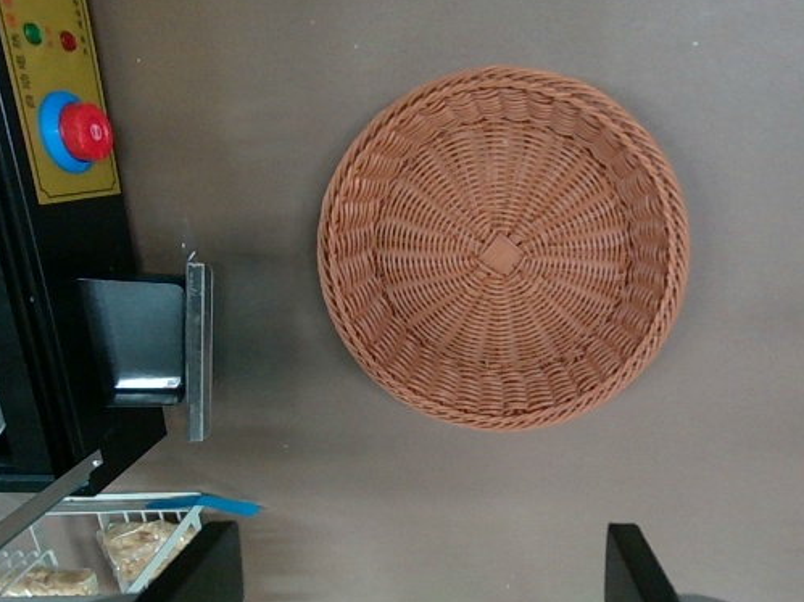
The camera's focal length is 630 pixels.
the whole basket seen at 503,247 approach depth from the gripper tips - 0.380 m.
claw alignment to the whole basket seen at 503,247 - 0.038 m to the right, 0.063 m up.
